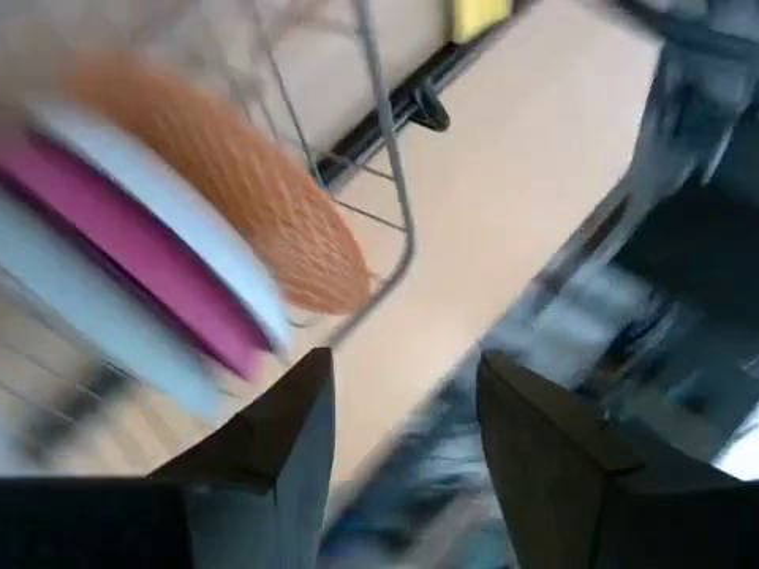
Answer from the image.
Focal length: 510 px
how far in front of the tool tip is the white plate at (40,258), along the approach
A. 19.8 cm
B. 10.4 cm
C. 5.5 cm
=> B. 10.4 cm
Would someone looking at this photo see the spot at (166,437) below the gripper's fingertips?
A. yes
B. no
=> A. yes
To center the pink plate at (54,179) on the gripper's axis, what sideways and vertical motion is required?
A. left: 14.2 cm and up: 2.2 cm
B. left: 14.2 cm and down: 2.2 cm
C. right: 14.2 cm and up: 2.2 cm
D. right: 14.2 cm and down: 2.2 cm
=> A. left: 14.2 cm and up: 2.2 cm
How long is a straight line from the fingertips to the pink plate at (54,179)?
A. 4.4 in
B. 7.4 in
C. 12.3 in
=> B. 7.4 in
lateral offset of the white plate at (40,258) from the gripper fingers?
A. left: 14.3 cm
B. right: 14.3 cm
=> A. left: 14.3 cm
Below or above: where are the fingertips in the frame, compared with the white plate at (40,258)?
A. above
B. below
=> B. below
